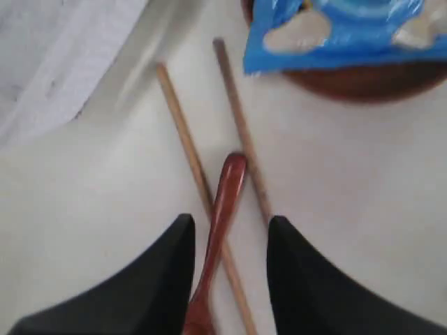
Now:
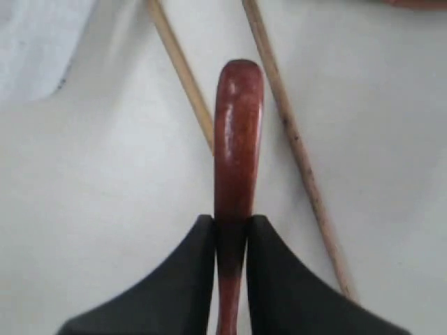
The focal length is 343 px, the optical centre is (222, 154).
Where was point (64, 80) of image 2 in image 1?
[80, 112]
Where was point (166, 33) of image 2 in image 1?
[166, 87]
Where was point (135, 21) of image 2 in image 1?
[143, 76]
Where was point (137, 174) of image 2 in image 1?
[135, 187]
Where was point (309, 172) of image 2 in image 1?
[263, 196]
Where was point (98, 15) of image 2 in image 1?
[115, 69]
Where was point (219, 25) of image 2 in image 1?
[206, 86]
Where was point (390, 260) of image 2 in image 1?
hidden
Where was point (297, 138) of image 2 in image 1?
[256, 171]
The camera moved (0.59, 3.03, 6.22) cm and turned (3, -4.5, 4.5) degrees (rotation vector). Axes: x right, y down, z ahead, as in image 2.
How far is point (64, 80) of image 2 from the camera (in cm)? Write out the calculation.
Same point in image 1: (80, 112)
Lens distortion: small
Corrected for the turn = (80, 112) rotated by (-3, 4.5, -4.5) degrees = (109, 141)
Disparity in y = 141 − 80 = 61 px
Pixels from centre = 141 − 154 = -13 px
Depth = (focal length × move down − pixels from centre × move ahead) ÷ disparity = (343 × 3.03 − (-13) × 6.22) ÷ 61 = (1039.29 − (-80.86)) ÷ 61 = 1120.15 ÷ 61 = 18.4 cm
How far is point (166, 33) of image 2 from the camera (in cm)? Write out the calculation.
Same point in image 1: (166, 87)
Lens distortion: small
Corrected for the turn = (166, 87) rotated by (-3, 4.5, -4.5) degrees = (189, 109)
Disparity in y = 109 − 33 = 76 px
Pixels from centre = 109 − 154 = -45 px
Depth = (focal length × move down − pixels from centre × move ahead) ÷ disparity = (343 × 3.03 − (-45) × 6.22) ÷ 76 = (1039.29 − (-279.9)) ÷ 76 = 1319.19 ÷ 76 = 17.4 cm
